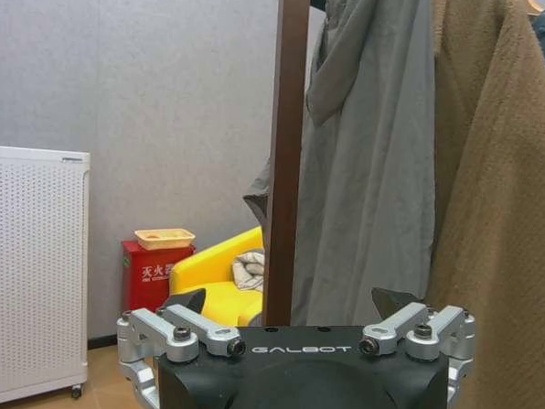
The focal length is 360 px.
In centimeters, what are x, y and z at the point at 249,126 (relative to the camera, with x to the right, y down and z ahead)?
(-13.3, -44.1, 206.4)

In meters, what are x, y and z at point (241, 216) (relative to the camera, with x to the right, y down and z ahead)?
(-0.179, 0.070, 2.117)

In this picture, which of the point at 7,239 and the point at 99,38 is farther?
the point at 99,38

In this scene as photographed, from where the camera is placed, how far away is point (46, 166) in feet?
4.11

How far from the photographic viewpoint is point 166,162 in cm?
185.7

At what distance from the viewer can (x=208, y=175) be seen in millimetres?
1994

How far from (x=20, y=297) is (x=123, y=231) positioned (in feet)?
1.90

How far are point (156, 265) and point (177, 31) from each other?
115.3cm

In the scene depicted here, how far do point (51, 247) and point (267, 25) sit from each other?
1.56 m

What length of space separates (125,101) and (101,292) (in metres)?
0.93

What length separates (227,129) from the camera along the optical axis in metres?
2.01

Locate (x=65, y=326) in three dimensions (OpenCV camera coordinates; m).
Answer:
(-0.794, 0.466, 1.361)

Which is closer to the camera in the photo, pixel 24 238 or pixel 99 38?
pixel 24 238

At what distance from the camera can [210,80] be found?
192.5 centimetres

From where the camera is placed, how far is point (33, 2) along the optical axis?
1.47m

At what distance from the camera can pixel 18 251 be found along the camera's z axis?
1235mm

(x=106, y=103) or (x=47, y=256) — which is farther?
(x=106, y=103)

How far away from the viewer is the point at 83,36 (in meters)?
1.58

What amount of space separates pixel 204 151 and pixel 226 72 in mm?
441

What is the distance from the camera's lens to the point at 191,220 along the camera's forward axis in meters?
1.97

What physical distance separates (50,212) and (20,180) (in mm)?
142
